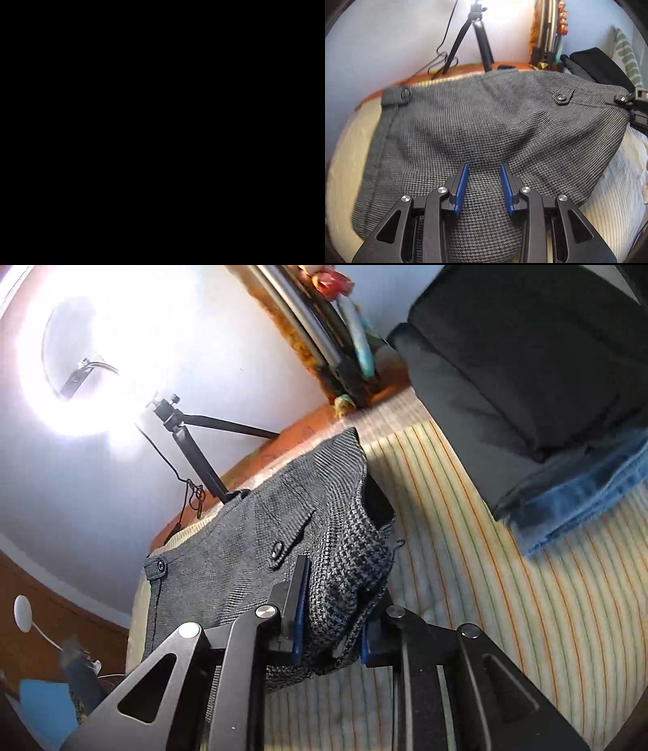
1. Tell me how far it is between the surface at x=529, y=168 and the tripod at x=482, y=41. In mm, please.
239
2. Not the pixel distance, the real one: how far is the surface at x=529, y=54 from the surface at x=461, y=161? In mm, please.
390
3. If I'm looking through this camera, how far away is the tripod at x=482, y=41? In mm, please.
198
